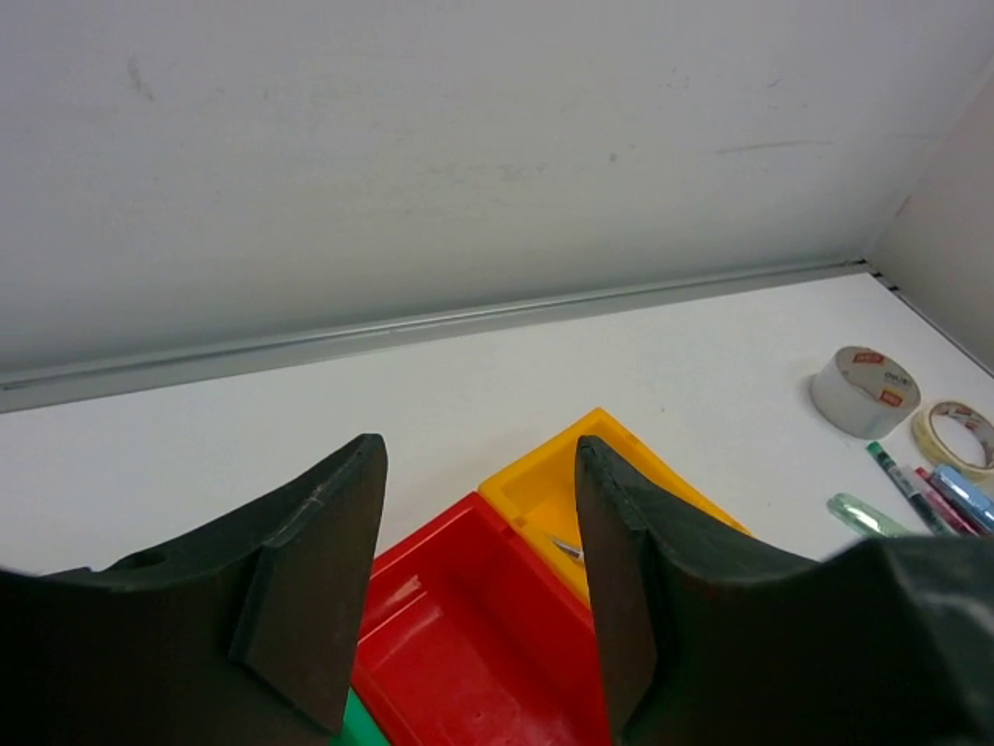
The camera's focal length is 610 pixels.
larger camera distance the yellow container or the grey-white tape roll @ (850, 389) = The grey-white tape roll.
the grey-white tape roll @ (850, 389) width across = 0.082 m.
the yellow container @ (533, 493) to the grey-white tape roll @ (850, 389) dist = 0.335 m.
